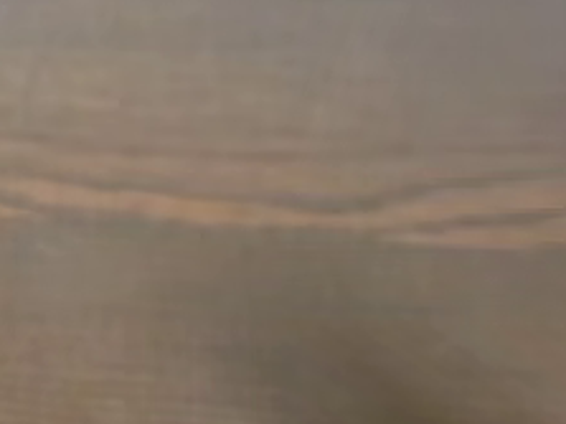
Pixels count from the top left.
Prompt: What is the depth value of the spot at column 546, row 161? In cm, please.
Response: 40.2

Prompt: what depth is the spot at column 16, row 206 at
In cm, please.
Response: 35.0

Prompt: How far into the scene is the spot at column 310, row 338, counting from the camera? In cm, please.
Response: 31.5

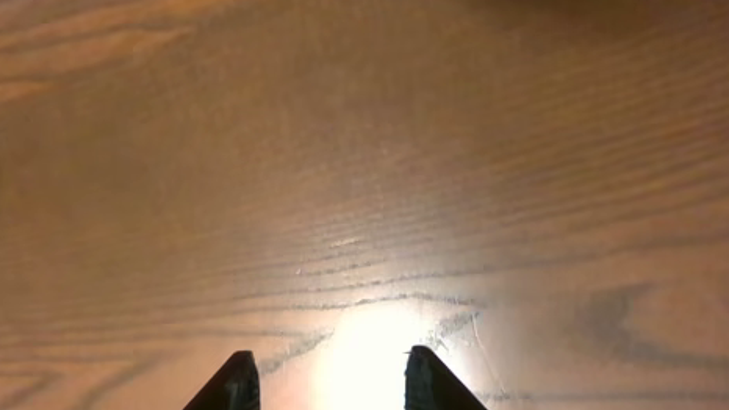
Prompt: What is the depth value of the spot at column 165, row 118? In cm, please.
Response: 28.1

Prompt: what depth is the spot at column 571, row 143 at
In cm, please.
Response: 24.3

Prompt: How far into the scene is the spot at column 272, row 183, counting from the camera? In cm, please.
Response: 27.5

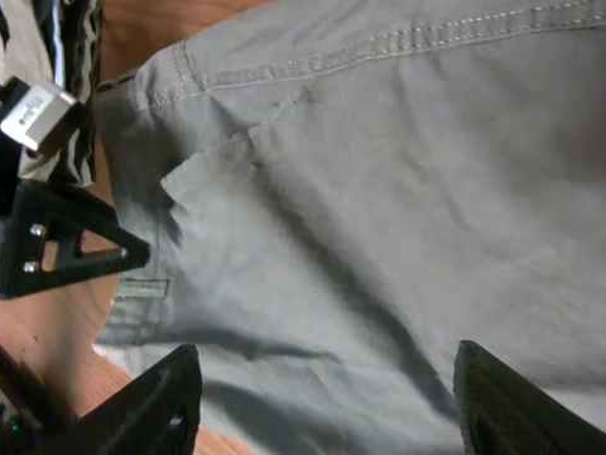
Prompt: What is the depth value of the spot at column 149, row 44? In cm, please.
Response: 34.0

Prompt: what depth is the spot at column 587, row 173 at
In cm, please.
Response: 15.8

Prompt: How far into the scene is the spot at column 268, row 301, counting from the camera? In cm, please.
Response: 25.4

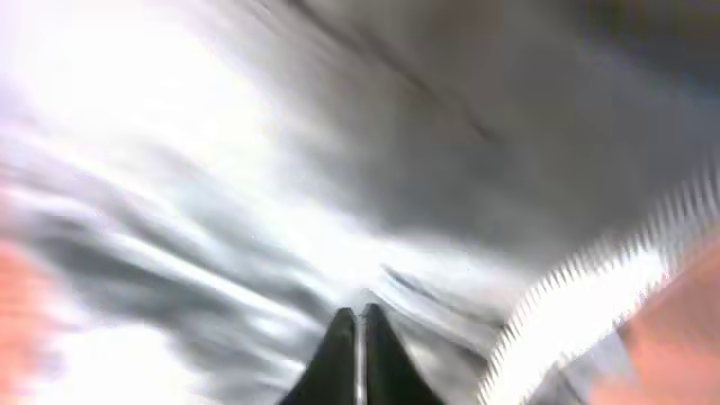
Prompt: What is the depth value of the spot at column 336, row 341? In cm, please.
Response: 7.4

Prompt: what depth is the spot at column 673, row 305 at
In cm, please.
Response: 14.4

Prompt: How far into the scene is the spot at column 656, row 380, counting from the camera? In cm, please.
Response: 15.3

